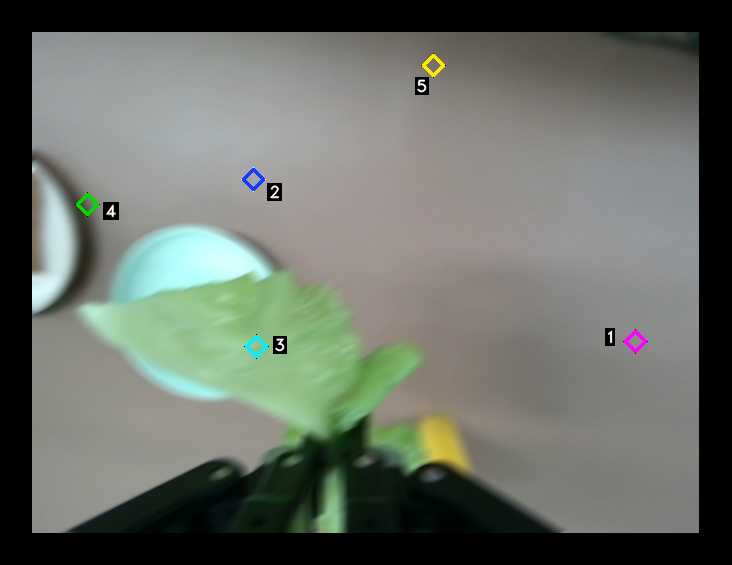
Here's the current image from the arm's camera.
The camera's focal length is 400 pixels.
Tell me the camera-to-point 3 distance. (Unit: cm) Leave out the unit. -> 13.4
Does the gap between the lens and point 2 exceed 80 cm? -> No.
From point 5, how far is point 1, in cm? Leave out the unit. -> 37.4
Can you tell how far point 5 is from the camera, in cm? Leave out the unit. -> 40.3
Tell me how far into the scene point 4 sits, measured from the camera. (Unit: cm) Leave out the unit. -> 45.2
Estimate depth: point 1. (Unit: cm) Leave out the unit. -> 45.4
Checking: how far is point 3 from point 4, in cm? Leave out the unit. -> 43.8
